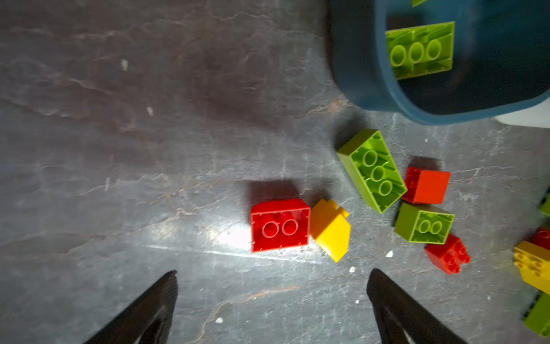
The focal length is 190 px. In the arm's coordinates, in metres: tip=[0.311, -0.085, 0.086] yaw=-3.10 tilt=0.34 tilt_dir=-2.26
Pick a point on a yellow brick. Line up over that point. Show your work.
Yellow brick: pixel (329, 226)
Where the gripper would land: (253, 224)
Error right in the picture ≈ 0.059 m
Error up in the picture ≈ -0.003 m
Picture right, in the arm's axes = (cos(yaw), sin(yaw)) = (cos(-3.10), sin(-3.10)) = (-0.999, -0.042)
Picture up, in the arm's axes = (-sin(yaw), cos(yaw)) = (0.042, -0.999)
Move = error right × picture right + error up × picture up = 0.059 × (-0.999, -0.042) + (-0.003) × (0.042, -0.999) = (-0.059, 0.001) m
Target = tip + move = (0.311, -0.085) + (-0.059, 0.001) = (0.252, -0.084) m
Length of the move = √((-0.059)² + 0.001²) = 0.059 m
Lined up already (within 0.02 m)? 0.059 ≥ 0.02, so no
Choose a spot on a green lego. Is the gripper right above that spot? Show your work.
Green lego: pixel (365, 156)
Where the gripper would land: (253, 224)
Error right in the picture ≈ 0.099 m
Error up in the picture ≈ 0.044 m
Picture right, in the arm's axes = (cos(yaw), sin(yaw)) = (cos(-3.10), sin(-3.10)) = (-0.999, -0.042)
Picture up, in the arm's axes = (-sin(yaw), cos(yaw)) = (0.042, -0.999)
Move = error right × picture right + error up × picture up = 0.099 × (-0.999, -0.042) + 0.044 × (0.042, -0.999) = (-0.097, -0.048) m
Target = tip + move = (0.311, -0.085) + (-0.097, -0.048) = (0.214, -0.133) m
Length of the move = √((-0.097)² + (-0.048)²) = 0.108 m
Lined up (within 0.02 m)? 0.108 ≥ 0.02, so no
